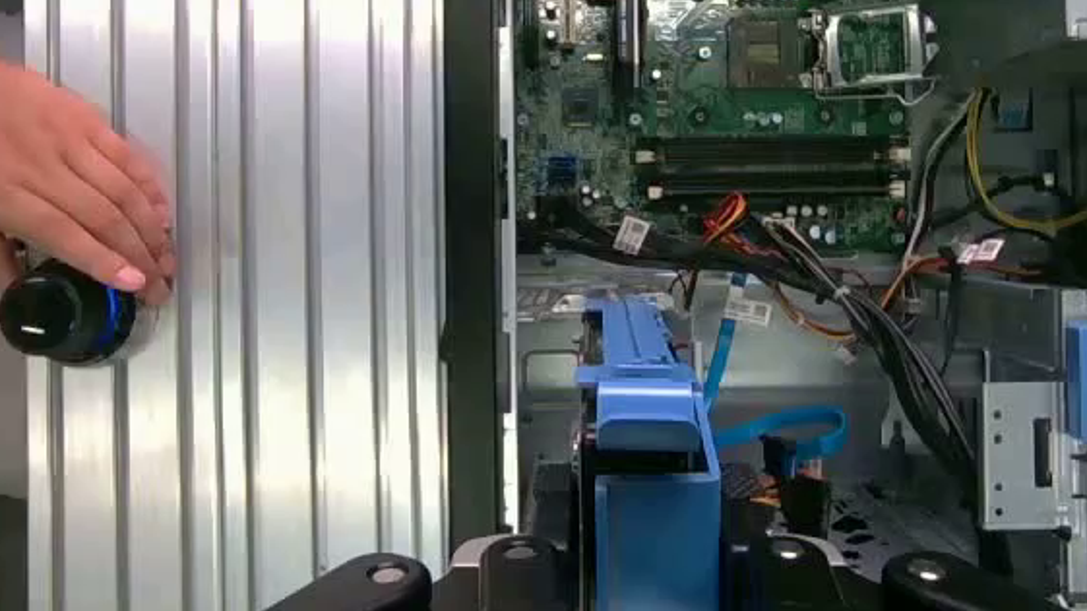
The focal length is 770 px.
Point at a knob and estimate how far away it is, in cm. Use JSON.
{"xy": [61, 317], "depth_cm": 41.6}
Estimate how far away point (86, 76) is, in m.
0.470
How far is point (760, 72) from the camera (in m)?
0.457
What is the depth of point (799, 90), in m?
0.459
